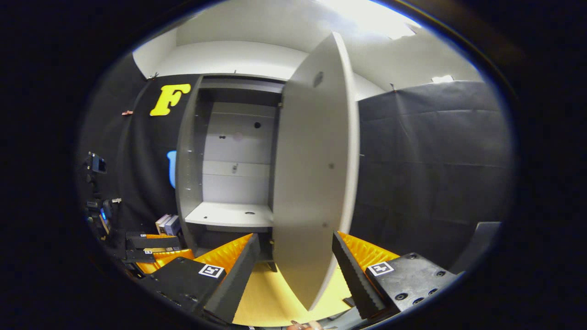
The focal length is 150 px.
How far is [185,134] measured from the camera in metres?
0.381

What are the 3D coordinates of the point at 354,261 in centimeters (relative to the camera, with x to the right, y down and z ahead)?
(4.3, 7.5, 7.8)

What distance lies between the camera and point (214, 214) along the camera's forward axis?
1.617 feet

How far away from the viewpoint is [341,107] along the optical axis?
186 millimetres

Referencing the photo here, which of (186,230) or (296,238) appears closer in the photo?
(296,238)

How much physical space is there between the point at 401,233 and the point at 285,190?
0.853 meters

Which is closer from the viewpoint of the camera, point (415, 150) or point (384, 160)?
point (415, 150)

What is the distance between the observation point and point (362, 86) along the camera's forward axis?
1737 millimetres

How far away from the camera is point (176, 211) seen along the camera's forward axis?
65.7 cm

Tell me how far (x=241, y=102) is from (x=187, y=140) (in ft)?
1.285

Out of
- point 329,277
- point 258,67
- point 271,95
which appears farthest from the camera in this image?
point 258,67

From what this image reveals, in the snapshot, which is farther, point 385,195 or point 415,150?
point 385,195

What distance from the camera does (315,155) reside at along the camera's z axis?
252 mm

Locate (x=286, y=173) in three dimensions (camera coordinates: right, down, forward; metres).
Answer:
(-0.022, 0.017, 0.390)

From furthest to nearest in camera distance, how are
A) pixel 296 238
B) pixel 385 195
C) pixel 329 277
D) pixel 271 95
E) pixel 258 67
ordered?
pixel 258 67
pixel 385 195
pixel 271 95
pixel 296 238
pixel 329 277

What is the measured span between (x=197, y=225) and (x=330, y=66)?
2.531 feet

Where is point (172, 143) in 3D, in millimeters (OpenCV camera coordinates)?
(-757, -175, 667)

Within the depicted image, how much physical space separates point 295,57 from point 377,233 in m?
2.021

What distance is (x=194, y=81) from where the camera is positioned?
675mm

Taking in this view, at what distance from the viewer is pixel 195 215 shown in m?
0.432

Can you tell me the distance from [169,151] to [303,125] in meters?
0.856

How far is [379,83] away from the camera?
188.1 centimetres

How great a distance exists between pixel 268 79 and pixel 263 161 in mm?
456
